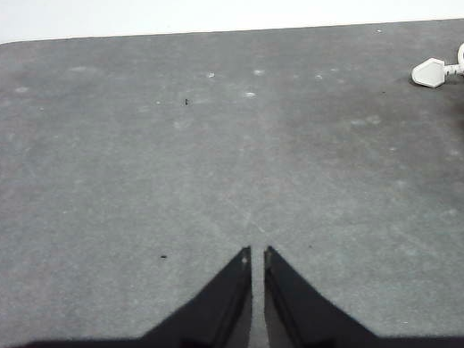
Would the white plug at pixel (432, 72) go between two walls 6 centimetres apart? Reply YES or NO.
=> YES.
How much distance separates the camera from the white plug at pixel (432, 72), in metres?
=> 0.490 metres.
